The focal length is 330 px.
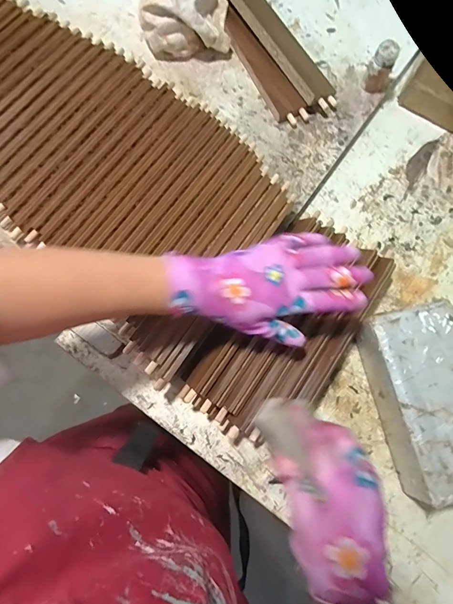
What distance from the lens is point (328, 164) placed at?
0.479 metres

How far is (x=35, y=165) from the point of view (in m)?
0.421

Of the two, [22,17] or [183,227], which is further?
[22,17]

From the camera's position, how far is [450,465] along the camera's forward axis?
343 millimetres

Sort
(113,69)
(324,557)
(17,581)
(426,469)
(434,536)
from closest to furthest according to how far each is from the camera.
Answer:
(17,581), (324,557), (426,469), (434,536), (113,69)

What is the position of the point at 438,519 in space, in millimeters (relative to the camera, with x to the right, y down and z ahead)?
(247, 252, 387)

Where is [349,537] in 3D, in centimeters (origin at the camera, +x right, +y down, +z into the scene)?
(8.7, 16.7, 23.6)

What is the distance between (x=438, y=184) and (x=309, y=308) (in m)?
0.336

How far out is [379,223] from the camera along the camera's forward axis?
0.477 m

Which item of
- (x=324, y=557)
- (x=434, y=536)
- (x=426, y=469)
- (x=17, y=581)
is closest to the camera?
(x=17, y=581)

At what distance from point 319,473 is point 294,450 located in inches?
1.23

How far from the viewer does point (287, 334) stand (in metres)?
0.343

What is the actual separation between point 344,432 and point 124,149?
1.341 feet

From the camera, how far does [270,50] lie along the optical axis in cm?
49.6

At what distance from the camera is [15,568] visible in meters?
0.152

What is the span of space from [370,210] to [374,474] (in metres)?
0.354

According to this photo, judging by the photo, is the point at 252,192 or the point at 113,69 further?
the point at 113,69

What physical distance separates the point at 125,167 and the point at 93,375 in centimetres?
108.0

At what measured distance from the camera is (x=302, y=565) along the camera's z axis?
0.808 feet

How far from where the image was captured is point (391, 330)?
37.4cm

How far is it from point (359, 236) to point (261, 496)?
0.361 meters

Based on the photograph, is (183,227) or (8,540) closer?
(8,540)

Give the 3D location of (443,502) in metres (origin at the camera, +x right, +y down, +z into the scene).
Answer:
(0.218, 0.201, 0.335)
